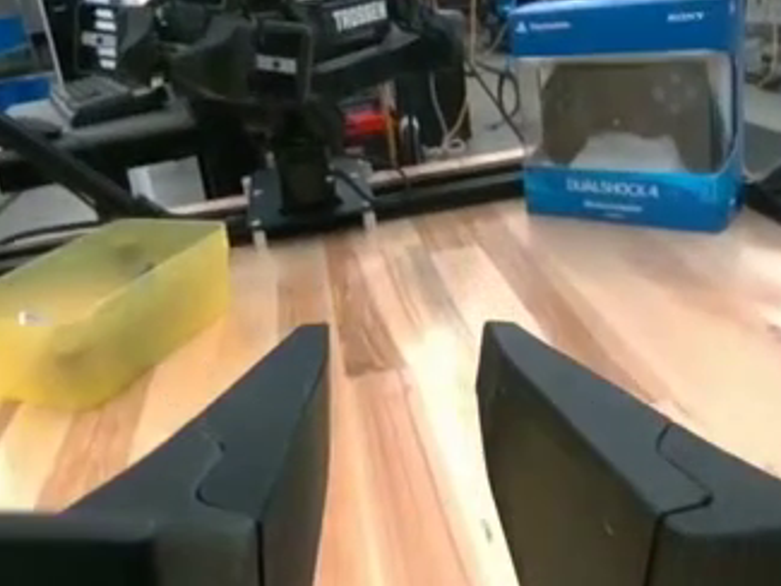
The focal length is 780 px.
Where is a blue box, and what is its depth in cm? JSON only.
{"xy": [635, 162], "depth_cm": 64.1}
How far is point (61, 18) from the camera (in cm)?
171.6
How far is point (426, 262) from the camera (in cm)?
63.9
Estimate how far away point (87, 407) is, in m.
0.493
